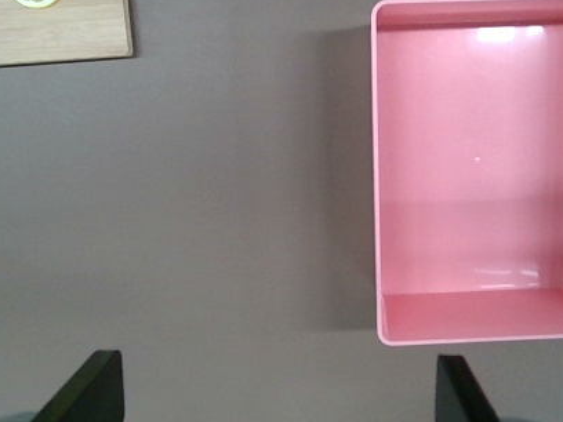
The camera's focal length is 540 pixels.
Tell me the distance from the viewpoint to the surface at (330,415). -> 25.6 inches
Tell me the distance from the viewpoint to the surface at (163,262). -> 24.3 inches
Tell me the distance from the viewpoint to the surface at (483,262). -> 23.4 inches
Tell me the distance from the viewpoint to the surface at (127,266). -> 24.4 inches
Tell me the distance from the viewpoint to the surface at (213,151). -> 23.0 inches
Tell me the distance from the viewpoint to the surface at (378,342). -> 24.6 inches
